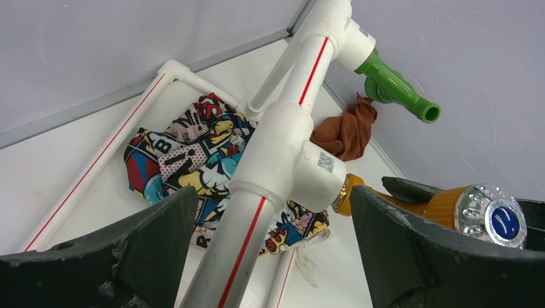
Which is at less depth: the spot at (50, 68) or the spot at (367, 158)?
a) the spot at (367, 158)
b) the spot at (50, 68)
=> b)
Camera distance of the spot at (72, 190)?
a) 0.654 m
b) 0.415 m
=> b)
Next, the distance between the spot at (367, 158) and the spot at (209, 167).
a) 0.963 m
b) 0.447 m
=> b)
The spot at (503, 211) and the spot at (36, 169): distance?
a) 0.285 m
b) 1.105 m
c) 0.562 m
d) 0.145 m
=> c)
